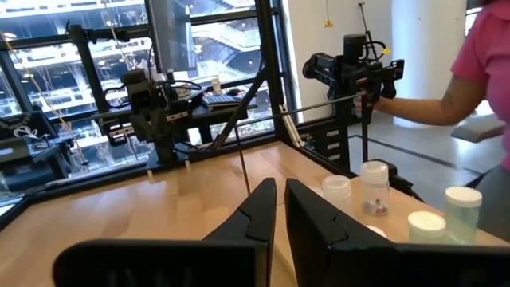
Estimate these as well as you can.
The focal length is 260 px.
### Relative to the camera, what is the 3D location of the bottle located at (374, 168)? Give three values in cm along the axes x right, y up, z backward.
[14.4, -2.8, -31.5]

